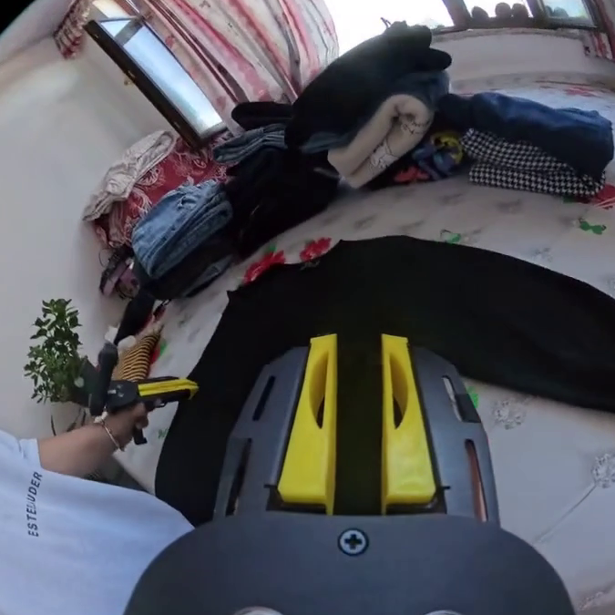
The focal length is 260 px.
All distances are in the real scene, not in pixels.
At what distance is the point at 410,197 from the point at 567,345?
531 millimetres

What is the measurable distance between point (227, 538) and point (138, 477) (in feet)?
2.558

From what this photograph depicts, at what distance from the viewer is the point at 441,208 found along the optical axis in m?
0.517

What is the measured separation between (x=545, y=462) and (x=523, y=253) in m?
0.328

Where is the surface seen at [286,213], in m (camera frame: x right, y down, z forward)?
(-0.075, -0.313, 0.838)

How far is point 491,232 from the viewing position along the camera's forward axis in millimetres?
394

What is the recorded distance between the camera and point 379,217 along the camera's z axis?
0.621 metres

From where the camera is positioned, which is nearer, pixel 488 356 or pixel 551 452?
pixel 551 452

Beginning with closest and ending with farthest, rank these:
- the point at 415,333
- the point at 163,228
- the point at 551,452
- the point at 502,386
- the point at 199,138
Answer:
the point at 551,452 → the point at 502,386 → the point at 415,333 → the point at 163,228 → the point at 199,138

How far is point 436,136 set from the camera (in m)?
0.518

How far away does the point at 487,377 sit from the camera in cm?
24.9

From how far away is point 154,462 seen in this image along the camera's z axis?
52.1 cm

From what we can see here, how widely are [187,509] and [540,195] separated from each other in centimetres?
97.4

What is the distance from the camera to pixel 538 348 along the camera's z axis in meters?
0.225

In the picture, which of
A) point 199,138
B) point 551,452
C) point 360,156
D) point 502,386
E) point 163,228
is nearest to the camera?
point 551,452

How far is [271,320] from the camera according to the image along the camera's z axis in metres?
0.566

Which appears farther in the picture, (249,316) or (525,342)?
(249,316)

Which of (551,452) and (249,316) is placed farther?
(249,316)

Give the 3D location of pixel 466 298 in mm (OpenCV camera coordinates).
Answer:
(230, -19, 327)

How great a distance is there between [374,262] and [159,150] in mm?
1785

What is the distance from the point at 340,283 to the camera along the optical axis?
51.0 centimetres

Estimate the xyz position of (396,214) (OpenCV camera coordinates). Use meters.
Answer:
(0.213, -0.234, 0.590)

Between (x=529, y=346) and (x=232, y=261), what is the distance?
939 mm
